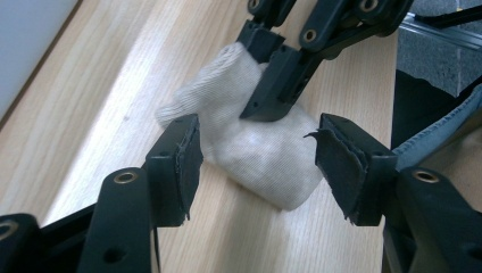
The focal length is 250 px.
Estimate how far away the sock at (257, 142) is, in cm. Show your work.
True size ≈ 8.1 cm
Edge pixels: (193, 78), (309, 193)
Apparent size = sqrt((309 - 193)^2 + (193 - 78)^2) = 163 px
Distance = focal length * true size / apparent size = 250 * 8.1 / 163 = 12.4 cm
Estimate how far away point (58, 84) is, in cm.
14.7
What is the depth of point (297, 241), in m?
0.13
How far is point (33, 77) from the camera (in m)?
0.15
